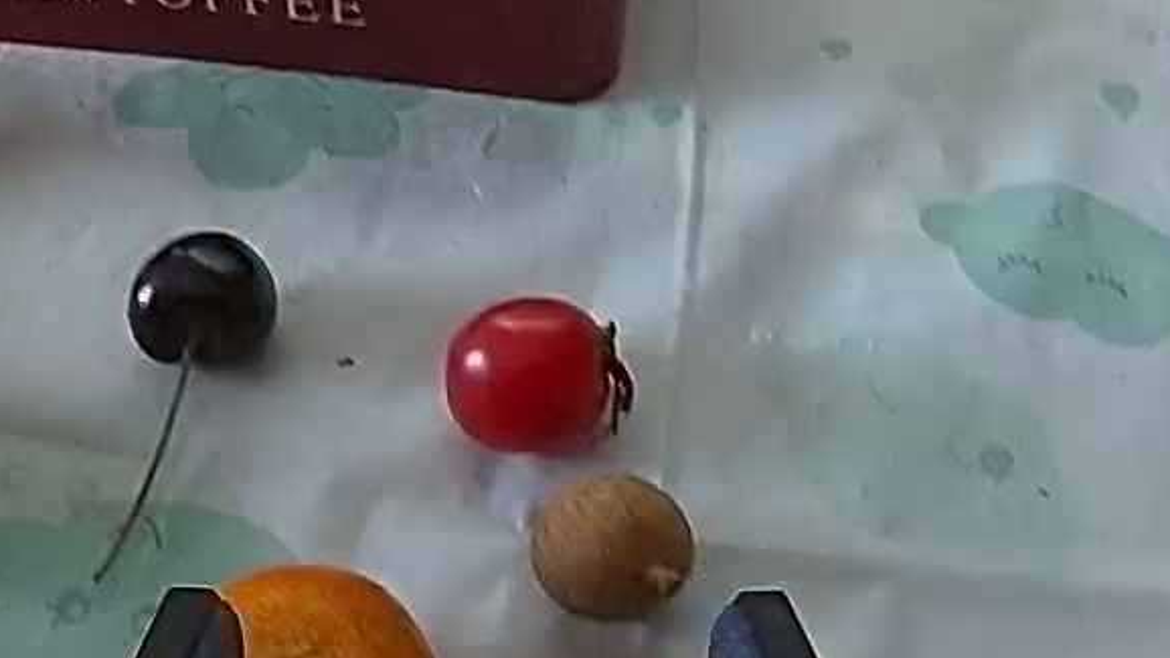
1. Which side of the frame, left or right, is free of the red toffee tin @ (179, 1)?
Right.
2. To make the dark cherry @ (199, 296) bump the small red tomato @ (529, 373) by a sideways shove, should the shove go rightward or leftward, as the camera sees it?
Rightward.
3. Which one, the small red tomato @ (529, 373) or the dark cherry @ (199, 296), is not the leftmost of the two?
The small red tomato.
